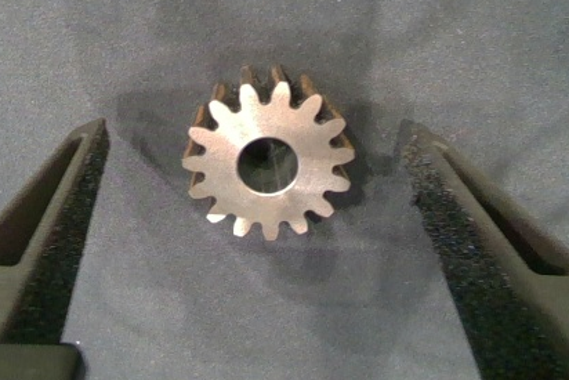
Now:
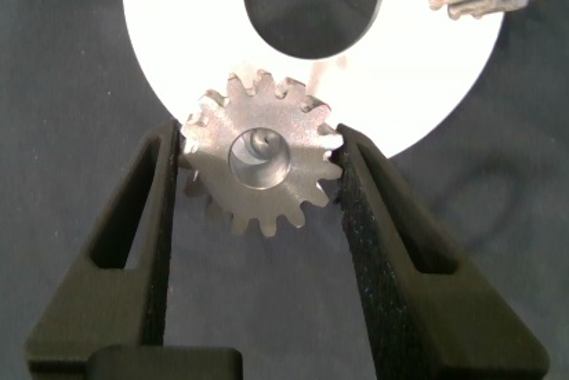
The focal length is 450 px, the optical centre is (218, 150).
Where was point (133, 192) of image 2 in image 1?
on the gripper
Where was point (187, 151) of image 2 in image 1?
moved
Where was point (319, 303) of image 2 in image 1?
[560, 213]
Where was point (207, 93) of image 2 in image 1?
moved
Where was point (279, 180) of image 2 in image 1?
moved
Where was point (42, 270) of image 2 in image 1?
[211, 52]
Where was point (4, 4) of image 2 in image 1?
out of view
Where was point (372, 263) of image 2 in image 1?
on the gripper
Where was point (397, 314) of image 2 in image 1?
on the gripper
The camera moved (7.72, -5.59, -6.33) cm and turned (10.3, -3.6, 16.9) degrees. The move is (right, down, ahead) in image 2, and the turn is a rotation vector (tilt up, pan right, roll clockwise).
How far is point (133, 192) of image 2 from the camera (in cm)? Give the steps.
In image 1: it moves with the camera, so can't triangulate
Depth by eye ≈ 9.4 cm
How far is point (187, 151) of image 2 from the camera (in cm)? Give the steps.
In image 1: it moved, so can't triangulate
Depth by eye ≈ 10.9 cm
